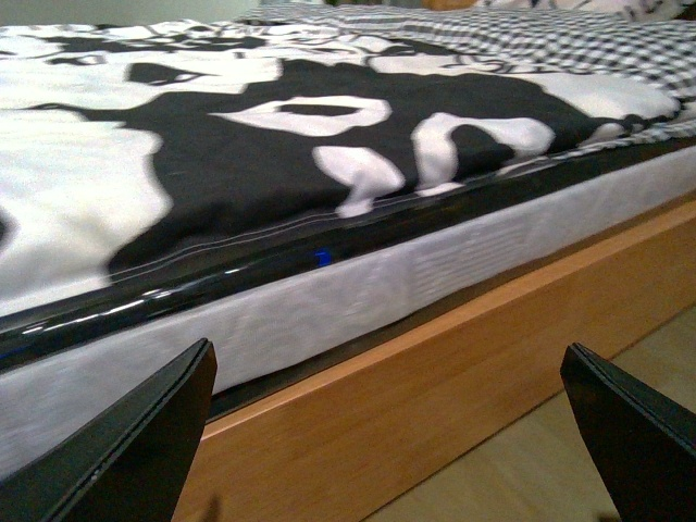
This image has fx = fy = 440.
Report the depth value at point <545, 244>.
Answer:
362 mm.
Can you tell if point <552, 299> is closer to the camera than point <103, 249>? Reply YES or NO.
Answer:
NO.
How far into the scene is point <430, 282>, counting from the camera?
Answer:
293 mm.
Estimate the distance from the camera to point <103, 388>.
Answer:
193 mm.
What's the 3D distance point <103, 249> to point <545, 244>?
Answer:
323 mm.
How far do you reckon point <430, 282> is from point <103, 388>?
Answer:
198 mm.
